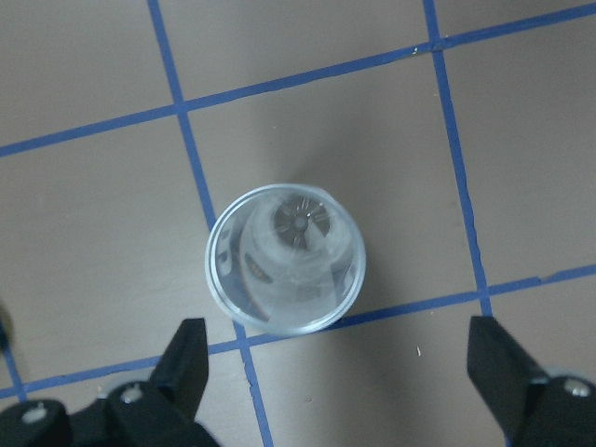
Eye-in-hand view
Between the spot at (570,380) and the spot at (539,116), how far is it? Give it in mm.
My estimate is 361 mm.

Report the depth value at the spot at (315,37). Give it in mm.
Estimated at 396 mm.

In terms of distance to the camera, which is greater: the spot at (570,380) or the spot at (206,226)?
The spot at (206,226) is further.

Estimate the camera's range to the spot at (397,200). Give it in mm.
Around 411 mm.

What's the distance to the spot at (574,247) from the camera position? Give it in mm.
Somewhere near 412 mm.

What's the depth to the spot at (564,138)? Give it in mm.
Its depth is about 401 mm.

